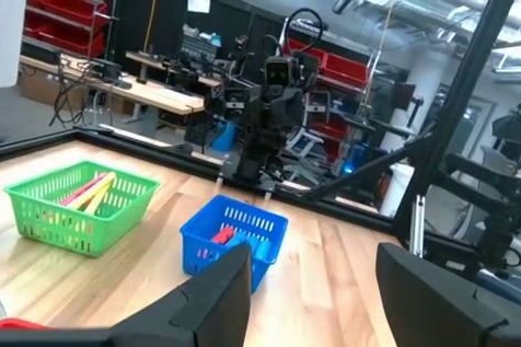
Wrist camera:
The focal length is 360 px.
claw tip to the blue basket @ column 224, row 212 distance (cm) ... 44
the green basket @ column 83, row 233 depth value (cm) ... 38
the green basket @ column 83, row 233 left/right from fingers (cm) ... 23 left
